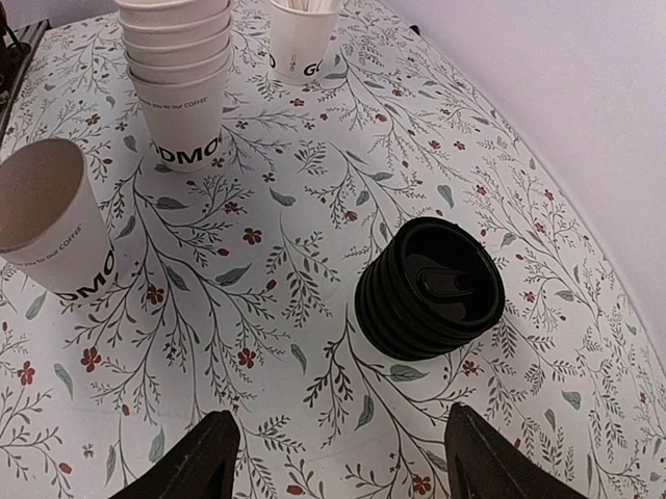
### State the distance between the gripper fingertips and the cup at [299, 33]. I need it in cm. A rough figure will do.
39

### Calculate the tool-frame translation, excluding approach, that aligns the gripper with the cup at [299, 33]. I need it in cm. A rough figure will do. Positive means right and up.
[-4, 16]

